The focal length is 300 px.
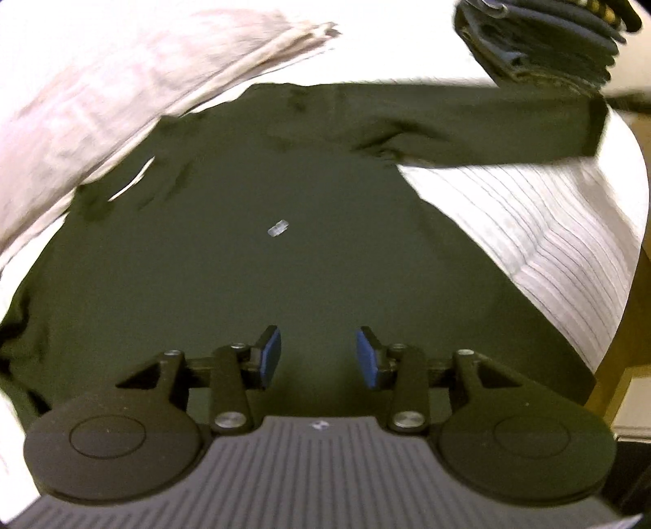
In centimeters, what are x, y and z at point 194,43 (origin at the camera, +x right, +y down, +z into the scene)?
(-17.1, -29.8, 28.6)

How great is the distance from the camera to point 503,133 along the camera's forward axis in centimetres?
33.7

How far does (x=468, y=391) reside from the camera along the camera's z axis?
0.234 feet

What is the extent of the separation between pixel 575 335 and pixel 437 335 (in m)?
0.199

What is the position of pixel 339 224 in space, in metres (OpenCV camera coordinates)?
(0.013, -0.045, 0.286)

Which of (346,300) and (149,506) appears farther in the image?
(346,300)

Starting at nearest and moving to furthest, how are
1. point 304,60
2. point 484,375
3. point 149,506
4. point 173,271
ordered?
point 149,506 → point 484,375 → point 173,271 → point 304,60

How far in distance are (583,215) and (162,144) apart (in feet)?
1.874

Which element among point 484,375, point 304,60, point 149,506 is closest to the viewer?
point 149,506

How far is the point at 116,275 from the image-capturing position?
0.259m

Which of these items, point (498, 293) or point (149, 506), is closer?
point (149, 506)

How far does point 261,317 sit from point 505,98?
45.8 centimetres

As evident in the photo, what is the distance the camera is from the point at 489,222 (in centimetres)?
30.3

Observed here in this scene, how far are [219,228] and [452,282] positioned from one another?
228mm

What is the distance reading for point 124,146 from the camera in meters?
0.290

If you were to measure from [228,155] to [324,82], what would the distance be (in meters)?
0.163

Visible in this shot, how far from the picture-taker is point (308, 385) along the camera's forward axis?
0.240 m

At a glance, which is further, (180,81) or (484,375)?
(180,81)

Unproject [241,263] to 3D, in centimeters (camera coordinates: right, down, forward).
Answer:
(-7.6, -0.8, 26.9)

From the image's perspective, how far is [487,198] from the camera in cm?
31.1

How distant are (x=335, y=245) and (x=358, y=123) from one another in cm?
15.8

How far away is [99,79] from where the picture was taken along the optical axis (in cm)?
25.5

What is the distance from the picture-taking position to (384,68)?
0.359 metres
